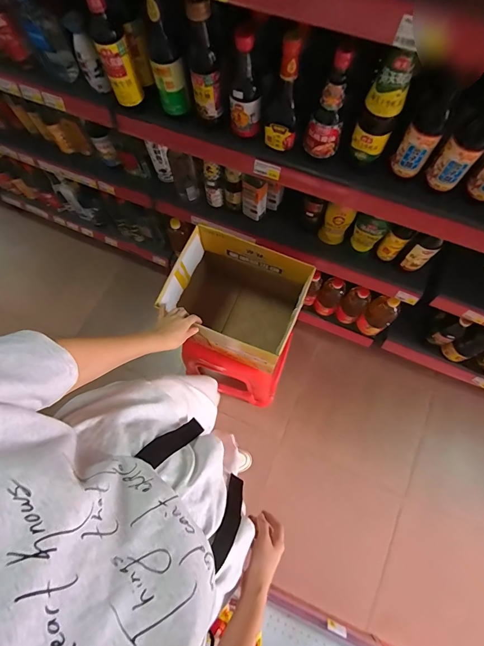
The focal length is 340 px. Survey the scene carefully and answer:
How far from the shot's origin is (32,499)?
0.788 ft

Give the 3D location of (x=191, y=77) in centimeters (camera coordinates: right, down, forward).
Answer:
(-9.6, -46.8, 64.3)

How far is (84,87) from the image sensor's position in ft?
2.596

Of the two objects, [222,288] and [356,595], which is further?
[356,595]

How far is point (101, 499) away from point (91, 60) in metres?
0.850

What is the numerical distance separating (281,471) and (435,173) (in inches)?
42.88

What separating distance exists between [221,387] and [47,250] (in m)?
1.140

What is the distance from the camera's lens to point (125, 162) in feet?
3.531

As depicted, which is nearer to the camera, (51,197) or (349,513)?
(349,513)

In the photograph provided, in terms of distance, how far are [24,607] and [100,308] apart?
161.0 centimetres

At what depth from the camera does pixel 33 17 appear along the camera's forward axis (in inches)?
26.51

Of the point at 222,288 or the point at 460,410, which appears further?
the point at 460,410

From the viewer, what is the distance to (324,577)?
116.5 centimetres

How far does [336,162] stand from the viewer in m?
0.726

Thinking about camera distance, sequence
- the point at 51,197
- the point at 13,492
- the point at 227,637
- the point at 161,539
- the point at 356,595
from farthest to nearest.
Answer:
the point at 51,197 > the point at 356,595 > the point at 227,637 > the point at 161,539 > the point at 13,492

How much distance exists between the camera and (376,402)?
131.6 centimetres

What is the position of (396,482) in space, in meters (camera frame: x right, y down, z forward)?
(0.575, 0.593, 1.251)

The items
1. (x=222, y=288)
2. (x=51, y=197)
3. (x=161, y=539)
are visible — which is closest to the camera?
(x=161, y=539)

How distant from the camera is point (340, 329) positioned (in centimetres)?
129.3

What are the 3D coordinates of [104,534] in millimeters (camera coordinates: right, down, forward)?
(-117, 180, 287)

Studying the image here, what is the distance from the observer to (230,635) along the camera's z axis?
0.447 m

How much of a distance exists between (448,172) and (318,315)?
29.18 inches

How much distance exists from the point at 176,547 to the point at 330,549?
3.725 feet
